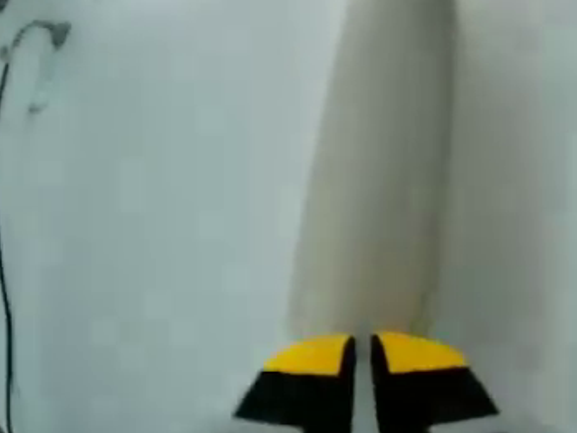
### Is the plain white worktop at (158, 155) farther from the camera than the surface at (557, 92)? Write 1 for yes and 0 for no.
1

### Is the surface at (499, 130) farther from the camera than the surface at (324, 87)? Write 1 for yes and 0 for no.
0

### Is the surface at (206, 330) farther from the camera than the surface at (571, 191)? Write 1 for yes and 0 for no.
1

### Is the surface at (461, 337) farther from the camera than the surface at (211, 246)? Write 1 for yes and 0 for no.
0

### Measure the straight-line distance from the surface at (461, 337) to the plain white worktop at (158, 155). Tell me briefly.
That's roughly 204 mm.

### The surface at (211, 246) from the surface at (499, 130), distance? Tell me briefly.
They're about 164 mm apart.

